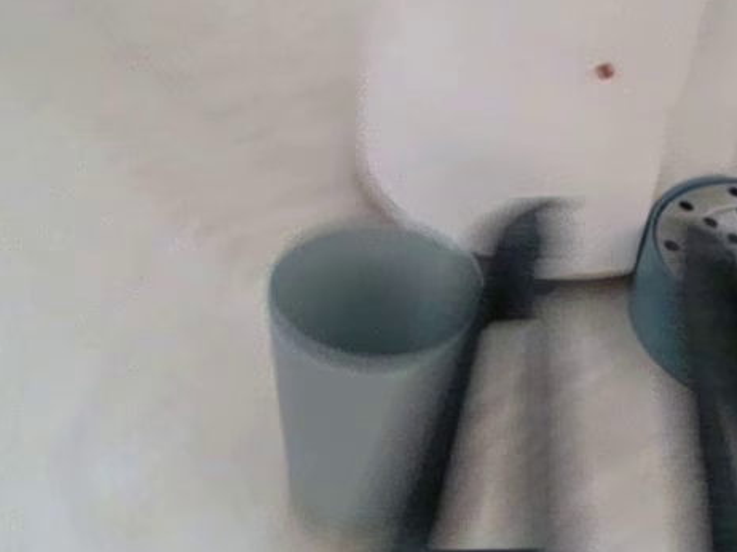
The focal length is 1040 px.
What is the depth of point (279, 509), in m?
0.422
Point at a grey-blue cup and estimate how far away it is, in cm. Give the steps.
Position in the image: (370, 284)
Endpoints: (292, 491), (401, 229)
Apparent size = √((401 - 292)² + (491 - 229)²) = 284 px
True size ≈ 11.1 cm
Depth = focal length · true size / apparent size = 1040 · 11.1 / 284 = 40.6 cm
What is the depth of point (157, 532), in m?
0.404
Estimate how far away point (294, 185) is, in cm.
58.5
